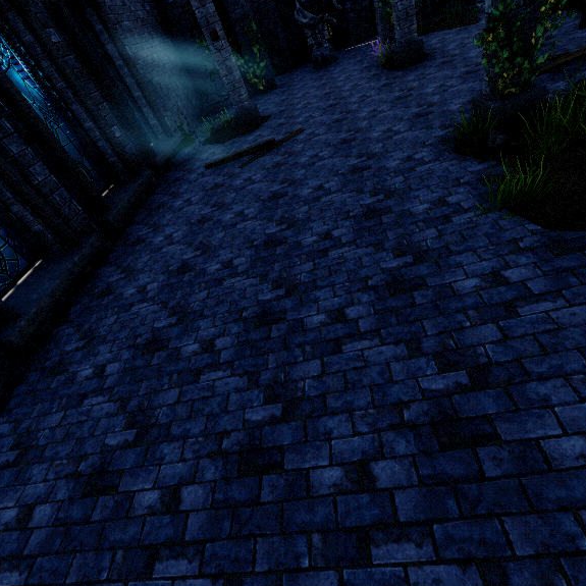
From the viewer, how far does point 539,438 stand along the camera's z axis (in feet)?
6.81

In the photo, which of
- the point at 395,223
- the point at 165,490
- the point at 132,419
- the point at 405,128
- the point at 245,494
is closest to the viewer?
the point at 245,494

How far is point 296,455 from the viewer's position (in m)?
2.51

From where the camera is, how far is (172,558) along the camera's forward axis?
2.29 metres

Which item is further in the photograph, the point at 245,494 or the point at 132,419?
the point at 132,419

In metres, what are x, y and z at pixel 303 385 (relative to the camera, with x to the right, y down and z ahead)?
(0.09, 0.82, 2.92)

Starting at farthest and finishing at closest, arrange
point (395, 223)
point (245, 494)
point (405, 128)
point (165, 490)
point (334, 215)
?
point (405, 128) > point (334, 215) > point (395, 223) > point (165, 490) > point (245, 494)

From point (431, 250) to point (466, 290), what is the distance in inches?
27.8

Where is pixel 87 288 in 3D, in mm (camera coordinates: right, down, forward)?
(-3674, -79, 5803)

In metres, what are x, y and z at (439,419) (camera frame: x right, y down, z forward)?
(1.04, 0.90, 2.35)

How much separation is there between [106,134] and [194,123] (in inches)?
245

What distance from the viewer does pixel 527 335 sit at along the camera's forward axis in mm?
2562

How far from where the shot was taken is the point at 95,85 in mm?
7459

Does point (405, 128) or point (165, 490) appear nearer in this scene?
point (165, 490)

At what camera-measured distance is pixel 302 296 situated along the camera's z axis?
12.3ft

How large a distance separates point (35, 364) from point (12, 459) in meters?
1.54

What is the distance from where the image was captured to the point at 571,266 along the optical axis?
2.86 meters

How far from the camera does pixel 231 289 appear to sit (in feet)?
14.1

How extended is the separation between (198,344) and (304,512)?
83.4 inches

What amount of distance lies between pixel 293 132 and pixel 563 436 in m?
8.10

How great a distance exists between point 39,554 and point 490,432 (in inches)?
140

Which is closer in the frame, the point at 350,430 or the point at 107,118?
the point at 350,430

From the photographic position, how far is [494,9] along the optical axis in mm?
3793
